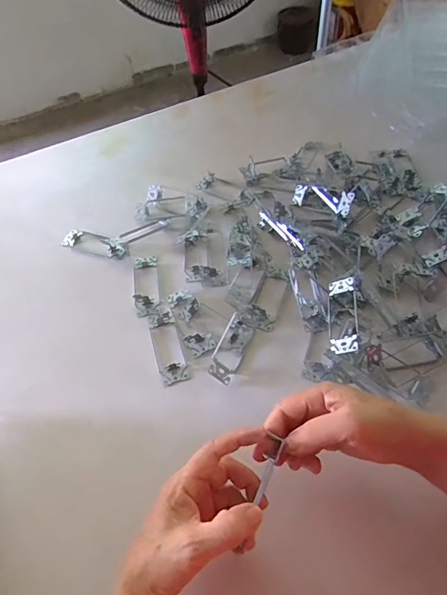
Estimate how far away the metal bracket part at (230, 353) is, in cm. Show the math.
Edge pixels: (244, 322), (216, 379)
Actual size ≈ 8.1 cm
Apparent size = √((244 − 216)² + (379 − 322)²) = 64 px
Focal length ≈ 410 px
Distance from the camera = focal length × actual size / apparent size = 410 × 8.1 / 64 = 51.9 cm
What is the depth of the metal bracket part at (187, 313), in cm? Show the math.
Edge pixels: (177, 291), (204, 354)
Actual size ≈ 9.3 cm
Apparent size = √((204 − 177)² + (354 − 291)²) = 69 px
Distance from the camera = focal length × actual size / apparent size = 410 × 9.3 / 69 = 55.3 cm
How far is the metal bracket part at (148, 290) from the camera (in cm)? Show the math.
Edge pixels: (142, 257), (147, 316)
Actual size ≈ 8.7 cm
Apparent size = √((147 − 142)² + (316 − 257)²) = 59 px
Distance from the camera = focal length × actual size / apparent size = 410 × 8.7 / 59 = 60.5 cm
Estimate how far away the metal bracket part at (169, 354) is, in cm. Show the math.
Edge pixels: (159, 312), (179, 383)
Actual size ≈ 9.6 cm
Apparent size = √((179 − 159)² + (383 − 312)²) = 74 px
Distance from the camera = focal length × actual size / apparent size = 410 × 9.6 / 74 = 53.2 cm
